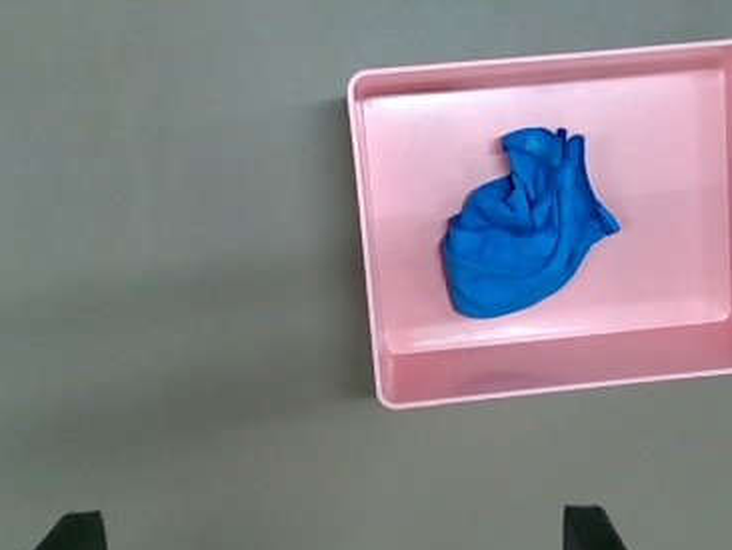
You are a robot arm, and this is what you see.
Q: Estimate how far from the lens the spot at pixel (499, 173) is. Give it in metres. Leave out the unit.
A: 0.630
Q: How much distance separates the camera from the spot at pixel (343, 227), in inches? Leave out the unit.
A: 25.1
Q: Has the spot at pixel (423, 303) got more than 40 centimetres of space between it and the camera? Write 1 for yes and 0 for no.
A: 1
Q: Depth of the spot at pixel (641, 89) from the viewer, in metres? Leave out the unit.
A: 0.617
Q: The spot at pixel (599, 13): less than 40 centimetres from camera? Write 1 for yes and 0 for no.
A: 0
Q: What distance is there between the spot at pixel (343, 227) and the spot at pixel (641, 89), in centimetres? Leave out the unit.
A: 26.8
